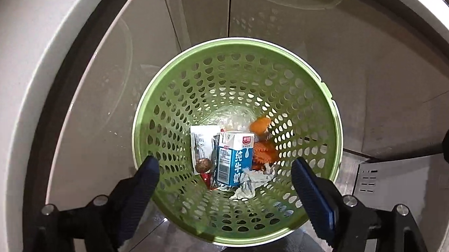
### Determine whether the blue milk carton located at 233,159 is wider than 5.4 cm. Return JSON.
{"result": true}

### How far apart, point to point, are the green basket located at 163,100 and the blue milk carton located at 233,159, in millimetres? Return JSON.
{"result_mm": 188}

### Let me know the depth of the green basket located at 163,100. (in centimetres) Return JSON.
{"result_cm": 27.7}

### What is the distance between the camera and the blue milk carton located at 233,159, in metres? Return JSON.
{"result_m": 0.388}

